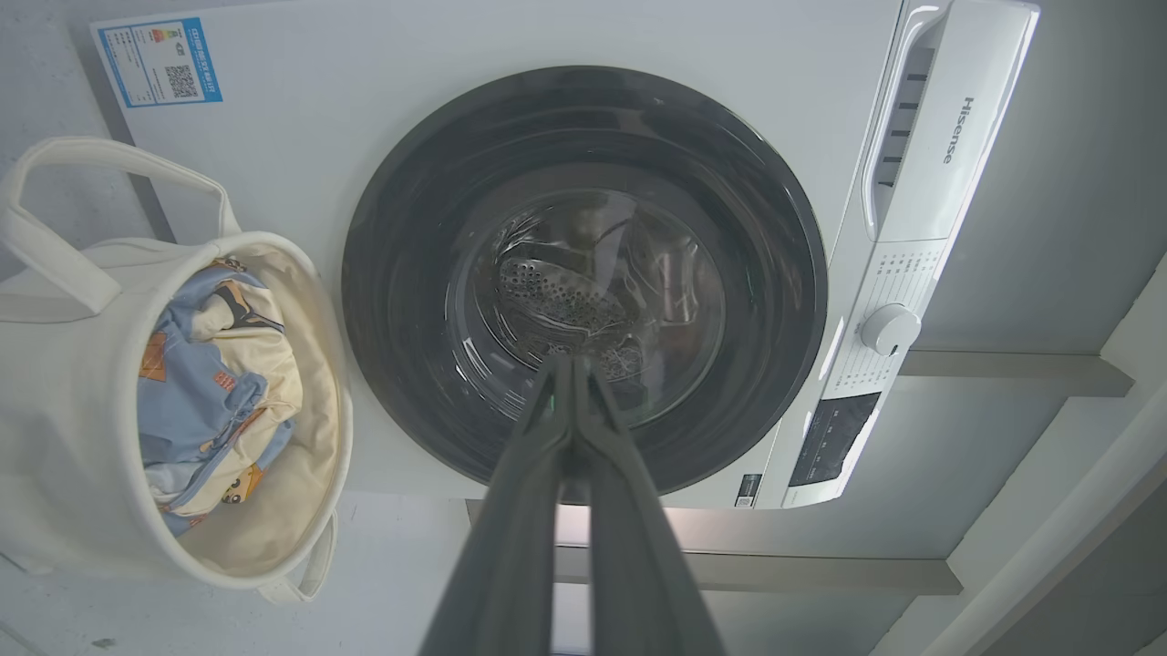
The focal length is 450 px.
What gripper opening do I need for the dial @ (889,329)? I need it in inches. approximately 2.3 in
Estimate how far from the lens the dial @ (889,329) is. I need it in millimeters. approximately 486 mm
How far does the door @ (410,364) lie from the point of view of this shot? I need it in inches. approximately 19.4 in
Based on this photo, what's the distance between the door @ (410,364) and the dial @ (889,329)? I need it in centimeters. approximately 52.6 cm
